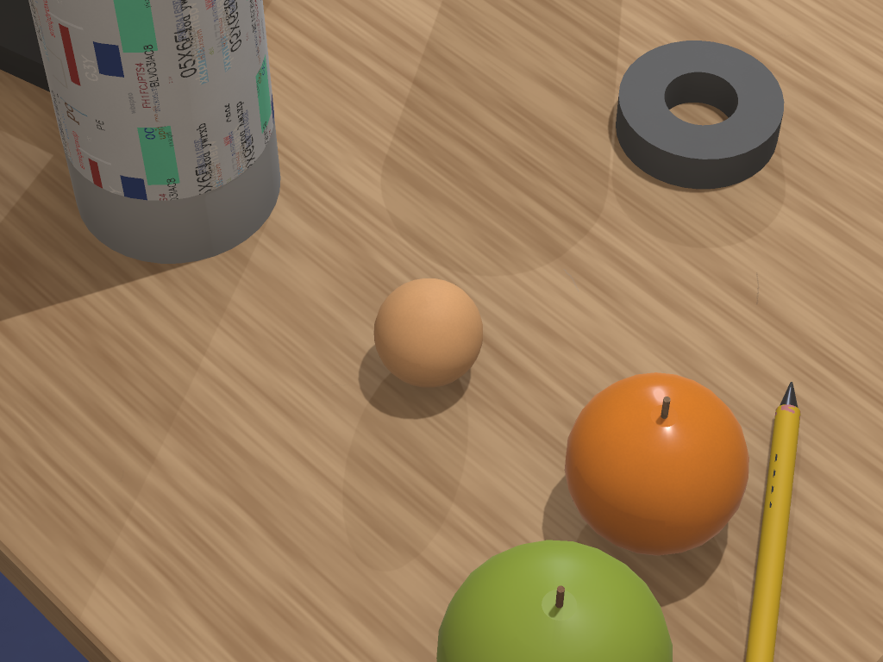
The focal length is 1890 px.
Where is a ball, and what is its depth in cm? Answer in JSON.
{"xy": [428, 333], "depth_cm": 72.0}
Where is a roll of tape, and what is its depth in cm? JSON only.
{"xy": [688, 143], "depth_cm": 80.5}
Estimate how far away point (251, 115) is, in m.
0.751
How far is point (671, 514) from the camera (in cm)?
66.3
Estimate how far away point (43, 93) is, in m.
0.850
